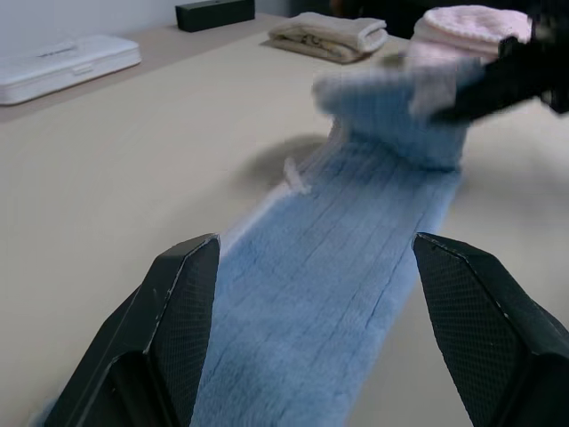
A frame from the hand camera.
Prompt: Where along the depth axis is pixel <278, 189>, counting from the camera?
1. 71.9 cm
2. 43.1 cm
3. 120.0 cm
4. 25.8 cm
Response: 4

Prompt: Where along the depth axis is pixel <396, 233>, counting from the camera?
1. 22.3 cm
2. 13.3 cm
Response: 1

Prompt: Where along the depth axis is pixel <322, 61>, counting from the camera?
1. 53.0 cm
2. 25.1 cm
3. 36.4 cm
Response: 1

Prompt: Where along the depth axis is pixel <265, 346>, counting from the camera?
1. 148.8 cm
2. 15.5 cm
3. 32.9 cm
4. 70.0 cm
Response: 2

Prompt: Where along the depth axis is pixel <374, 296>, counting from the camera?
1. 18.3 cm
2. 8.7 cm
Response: 1

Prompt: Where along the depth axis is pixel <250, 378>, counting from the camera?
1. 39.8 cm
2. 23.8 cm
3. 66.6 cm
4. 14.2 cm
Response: 4

